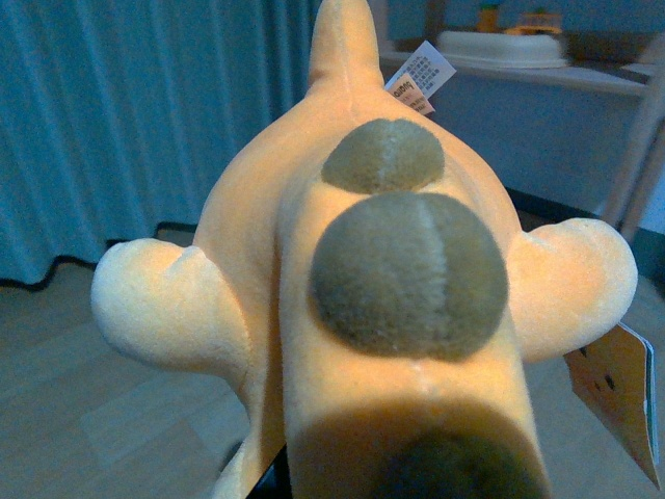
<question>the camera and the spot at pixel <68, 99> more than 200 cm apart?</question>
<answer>No.</answer>
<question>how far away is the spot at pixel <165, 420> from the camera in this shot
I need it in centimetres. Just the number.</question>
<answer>70.3</answer>
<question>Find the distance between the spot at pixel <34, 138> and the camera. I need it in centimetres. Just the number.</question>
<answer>91.0</answer>
